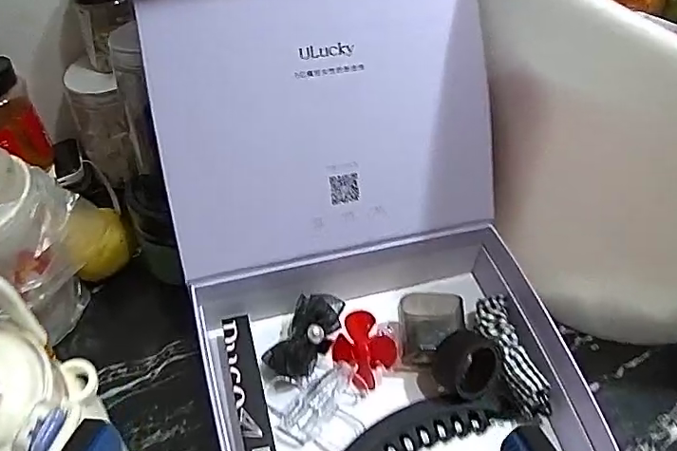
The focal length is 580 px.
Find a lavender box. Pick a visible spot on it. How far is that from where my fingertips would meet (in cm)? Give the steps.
Where the fingertips would meet: pixel (304, 424), depth ≈ 13.1 cm
Lavender box: pixel (310, 30), depth ≈ 33.8 cm
Ahead = object depth − fingertip depth = 33.8 − 13.1 = 20.7 cm
Right of the fingertips ≈ 0.3 cm
Down from the fingertips ≈ -18.3 cm
Total distance = √(ahead² + right² + down²) = √(20.7² + 0.3² + (-18.3)²) = 27.6 cm
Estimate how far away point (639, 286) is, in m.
0.38
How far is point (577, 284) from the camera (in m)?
0.40
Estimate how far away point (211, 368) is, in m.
0.35
